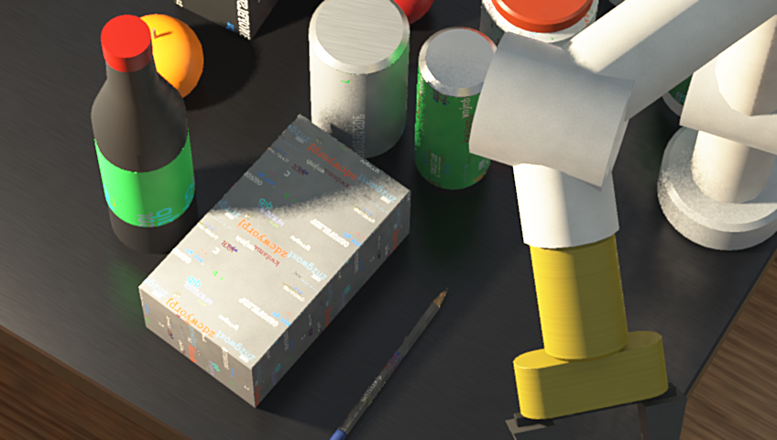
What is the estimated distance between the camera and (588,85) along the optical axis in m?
1.288

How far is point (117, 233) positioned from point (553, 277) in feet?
1.343

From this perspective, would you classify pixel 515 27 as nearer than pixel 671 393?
No

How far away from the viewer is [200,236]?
1.566 meters

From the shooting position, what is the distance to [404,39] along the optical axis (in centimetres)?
157.0

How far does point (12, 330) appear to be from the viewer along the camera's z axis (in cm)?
160.1

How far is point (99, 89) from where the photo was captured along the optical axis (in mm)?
1689

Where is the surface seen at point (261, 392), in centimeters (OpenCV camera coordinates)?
(-8.3, 11.3, 157.0)

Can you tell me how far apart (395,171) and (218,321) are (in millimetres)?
195

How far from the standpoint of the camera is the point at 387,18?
157.5 cm

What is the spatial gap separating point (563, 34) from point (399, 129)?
133 millimetres

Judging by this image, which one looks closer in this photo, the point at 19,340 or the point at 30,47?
the point at 19,340

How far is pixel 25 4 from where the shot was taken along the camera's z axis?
1.721 m

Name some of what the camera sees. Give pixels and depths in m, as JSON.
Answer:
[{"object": "pencil", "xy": [388, 368], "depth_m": 1.585}, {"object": "box", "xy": [276, 259], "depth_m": 1.559}]

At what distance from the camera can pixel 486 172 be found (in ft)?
5.452

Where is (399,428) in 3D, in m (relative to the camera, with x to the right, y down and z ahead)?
(0.007, 0.137, 1.572)

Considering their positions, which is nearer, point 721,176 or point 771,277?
point 721,176

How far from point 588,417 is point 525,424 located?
0.745 feet
